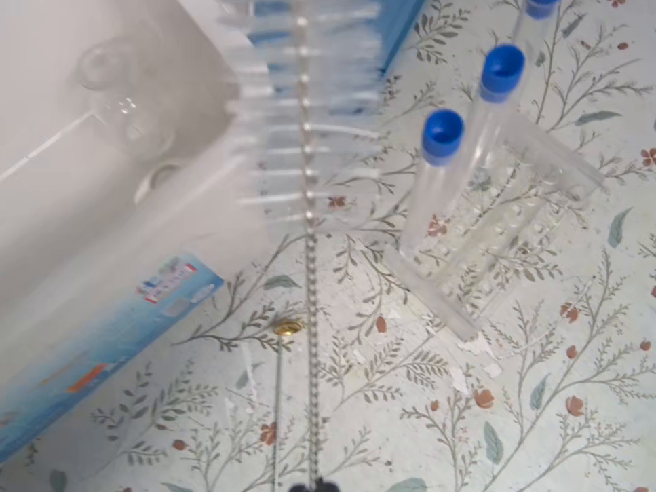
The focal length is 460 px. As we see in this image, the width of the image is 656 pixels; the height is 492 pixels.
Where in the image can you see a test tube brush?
(302, 53)

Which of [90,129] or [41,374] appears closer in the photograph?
[41,374]

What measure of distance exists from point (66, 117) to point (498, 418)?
0.391 metres

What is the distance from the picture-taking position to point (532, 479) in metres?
0.291

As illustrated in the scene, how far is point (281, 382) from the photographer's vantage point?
0.313m

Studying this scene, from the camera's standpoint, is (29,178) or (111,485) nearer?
(111,485)

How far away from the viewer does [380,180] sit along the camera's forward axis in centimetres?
35.1

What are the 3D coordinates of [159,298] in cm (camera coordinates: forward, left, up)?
(25.4, 9.6, -2.8)

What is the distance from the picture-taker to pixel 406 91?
0.371 meters

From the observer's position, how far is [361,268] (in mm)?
334

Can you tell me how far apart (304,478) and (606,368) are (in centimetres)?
20.9

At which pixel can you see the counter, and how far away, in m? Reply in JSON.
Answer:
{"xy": [646, 336], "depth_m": 0.312}

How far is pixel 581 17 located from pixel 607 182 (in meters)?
0.135

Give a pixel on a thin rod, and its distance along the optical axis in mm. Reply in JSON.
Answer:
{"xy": [277, 419], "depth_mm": 306}

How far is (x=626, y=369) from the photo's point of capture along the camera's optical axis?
307mm

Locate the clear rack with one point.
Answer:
(497,236)

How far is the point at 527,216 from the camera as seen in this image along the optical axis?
337 mm

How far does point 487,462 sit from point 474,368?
0.055 meters

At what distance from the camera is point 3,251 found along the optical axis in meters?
0.348

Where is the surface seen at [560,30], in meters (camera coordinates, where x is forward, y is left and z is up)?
(0.379, -0.187, 0.162)

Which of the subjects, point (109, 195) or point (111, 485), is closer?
point (111, 485)
